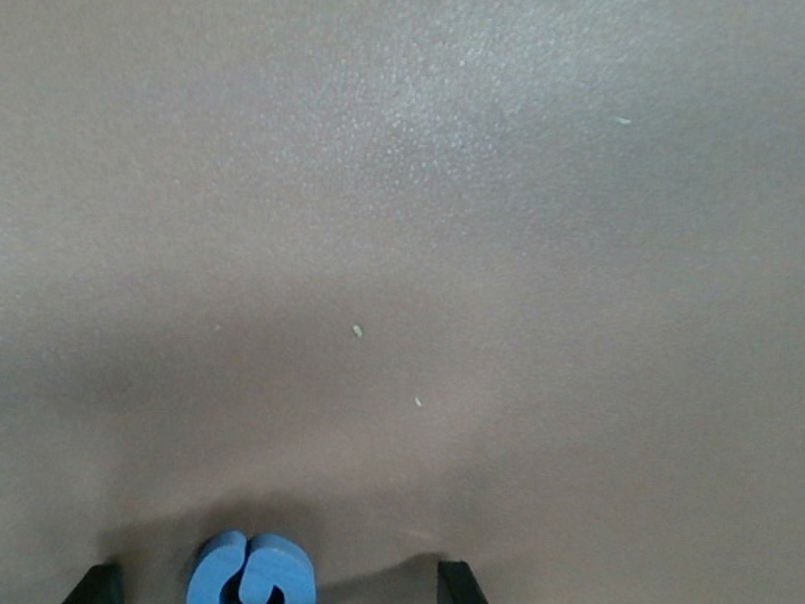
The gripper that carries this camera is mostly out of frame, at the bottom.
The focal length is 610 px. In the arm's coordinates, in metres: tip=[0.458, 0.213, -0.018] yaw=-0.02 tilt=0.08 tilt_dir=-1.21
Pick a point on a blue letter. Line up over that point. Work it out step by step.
Blue letter: at (250, 595)
Going straight down, the gripper lands at: (280, 579)
Error right in the image ≈ -0.006 m
Error up in the image ≈ 0.009 m (measured in the arm's xy plane; from this camera angle, the point appears below the landing spot)
Image right, in the arm's axes = (cos(yaw), sin(yaw)) = (cos(-0.02), sin(-0.02)) = (1.000, -0.020)
Image up, in the arm's axes = (-sin(yaw), cos(yaw)) = (0.020, 1.000)
Move = error right × image right + error up × image up = -0.006 × (1.000, -0.020) + 0.009 × (0.020, 1.000) = (-0.006, 0.009) m
New position = tip + move = (0.458, 0.213) + (-0.006, 0.009) = (0.452, 0.222) m
Length of the move = √((-0.006)² + 0.009²) = 0.011 m
Lined up before the move (within 0.02 m)? 0.011 < 0.02, so yes
